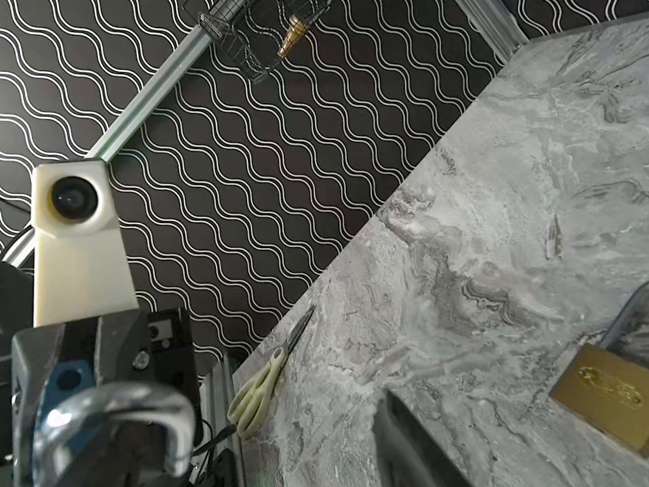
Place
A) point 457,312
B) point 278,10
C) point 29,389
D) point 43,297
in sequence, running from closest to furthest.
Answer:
point 29,389 < point 43,297 < point 457,312 < point 278,10

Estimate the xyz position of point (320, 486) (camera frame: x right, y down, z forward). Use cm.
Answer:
(-0.9, 22.0, 41.9)

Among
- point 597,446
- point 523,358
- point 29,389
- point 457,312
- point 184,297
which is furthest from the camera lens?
point 184,297

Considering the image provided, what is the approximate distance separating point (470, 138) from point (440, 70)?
0.181m

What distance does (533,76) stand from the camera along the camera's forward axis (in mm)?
596

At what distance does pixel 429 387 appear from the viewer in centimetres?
40.6

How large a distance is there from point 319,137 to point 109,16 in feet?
1.243

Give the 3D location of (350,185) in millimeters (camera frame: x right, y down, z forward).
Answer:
(41, -102, 720)

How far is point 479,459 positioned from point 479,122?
1.460 feet

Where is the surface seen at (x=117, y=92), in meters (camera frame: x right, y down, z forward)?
(-0.321, -0.220, 0.545)

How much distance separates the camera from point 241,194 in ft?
2.155

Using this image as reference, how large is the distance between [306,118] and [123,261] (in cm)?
52.1

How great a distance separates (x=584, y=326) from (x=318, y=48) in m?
0.508

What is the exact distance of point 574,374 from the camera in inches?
12.48

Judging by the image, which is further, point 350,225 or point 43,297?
point 350,225

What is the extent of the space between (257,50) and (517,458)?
569 mm

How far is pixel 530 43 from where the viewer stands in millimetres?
663

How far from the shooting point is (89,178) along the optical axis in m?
0.166

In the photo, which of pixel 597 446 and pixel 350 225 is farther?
pixel 350 225

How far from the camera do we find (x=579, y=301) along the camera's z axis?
362 millimetres

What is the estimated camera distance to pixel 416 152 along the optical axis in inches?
29.34

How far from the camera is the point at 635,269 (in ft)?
1.141

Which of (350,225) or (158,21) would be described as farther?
(350,225)
